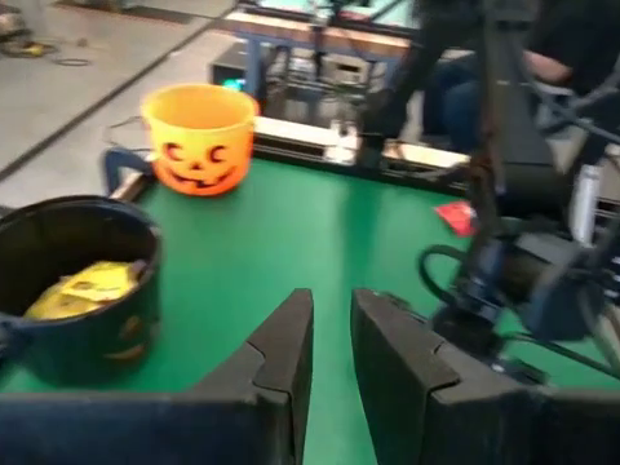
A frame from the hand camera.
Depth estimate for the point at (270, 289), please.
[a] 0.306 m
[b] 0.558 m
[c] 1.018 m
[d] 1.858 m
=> b
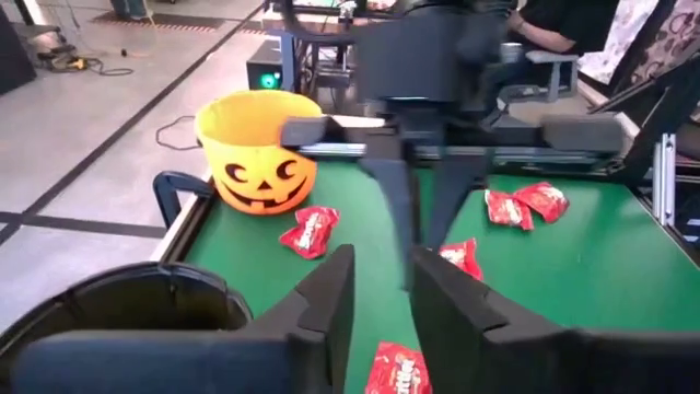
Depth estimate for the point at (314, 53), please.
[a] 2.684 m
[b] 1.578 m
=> a
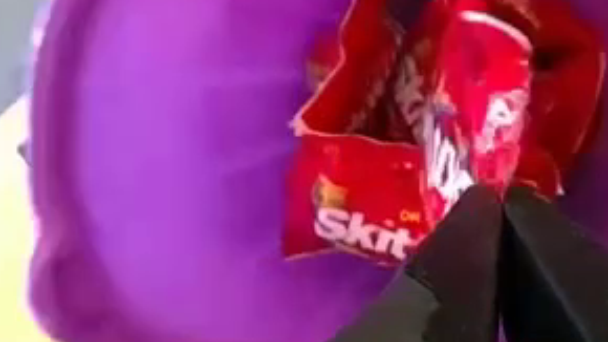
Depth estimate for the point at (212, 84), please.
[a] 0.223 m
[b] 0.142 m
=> a
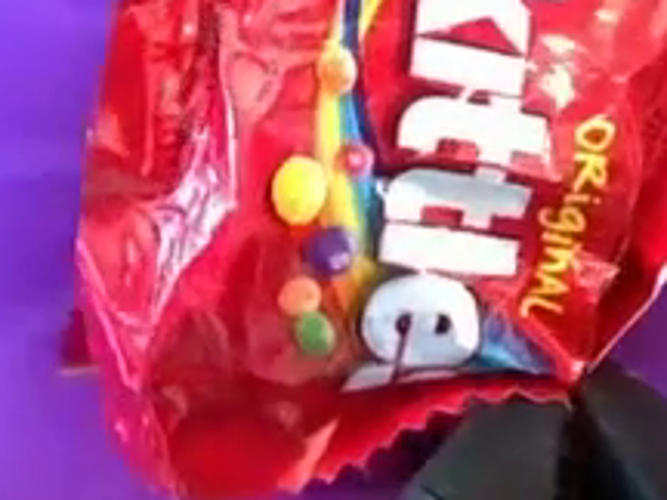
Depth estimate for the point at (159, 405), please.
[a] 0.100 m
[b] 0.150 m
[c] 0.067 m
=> a
